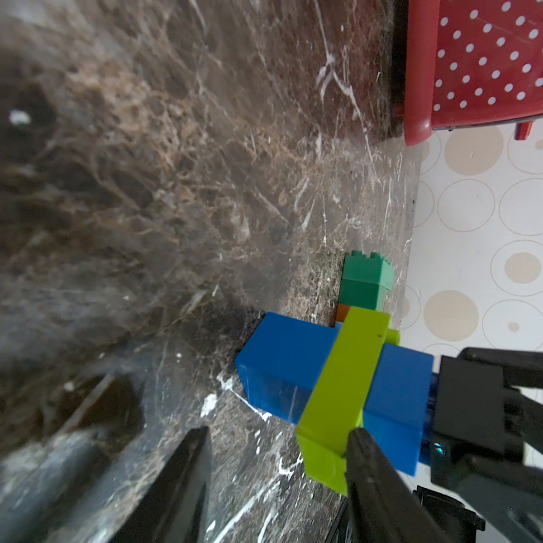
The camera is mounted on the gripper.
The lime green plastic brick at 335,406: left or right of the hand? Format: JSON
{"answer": "right"}

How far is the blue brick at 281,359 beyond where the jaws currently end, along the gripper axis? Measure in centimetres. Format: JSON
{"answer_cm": 3.8}

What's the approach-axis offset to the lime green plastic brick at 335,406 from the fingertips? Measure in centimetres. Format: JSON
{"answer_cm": 1.5}

